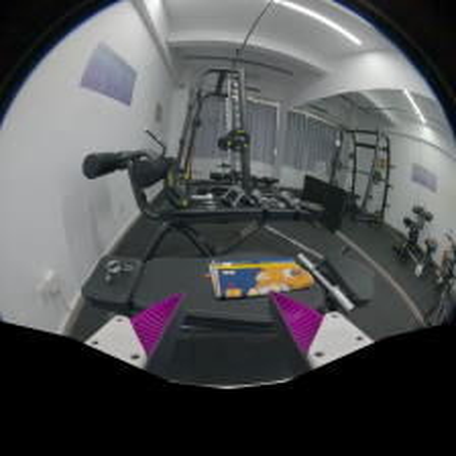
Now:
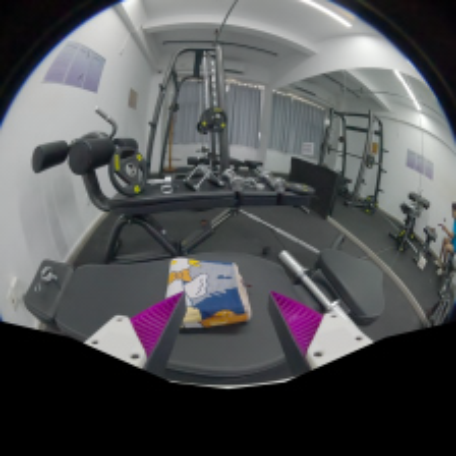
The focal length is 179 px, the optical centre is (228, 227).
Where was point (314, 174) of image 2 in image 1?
[325, 192]
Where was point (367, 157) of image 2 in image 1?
[375, 173]
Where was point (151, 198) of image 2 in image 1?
[197, 211]
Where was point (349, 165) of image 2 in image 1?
[358, 182]
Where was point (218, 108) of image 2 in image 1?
[242, 130]
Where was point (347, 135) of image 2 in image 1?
[356, 151]
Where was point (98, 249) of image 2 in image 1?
[132, 251]
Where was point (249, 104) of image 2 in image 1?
[265, 122]
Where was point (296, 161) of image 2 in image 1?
[309, 179]
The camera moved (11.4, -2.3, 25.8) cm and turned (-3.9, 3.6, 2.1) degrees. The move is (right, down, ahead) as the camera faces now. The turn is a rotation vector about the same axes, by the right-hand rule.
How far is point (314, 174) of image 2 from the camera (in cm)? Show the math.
Match in image 1: (325, 192)
Lens distortion: too large to triangulate
Depth ≈ 245.5 cm
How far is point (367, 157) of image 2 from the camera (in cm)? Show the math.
Match in image 1: (375, 173)
Lens distortion: too large to triangulate
Depth ≈ 262.6 cm
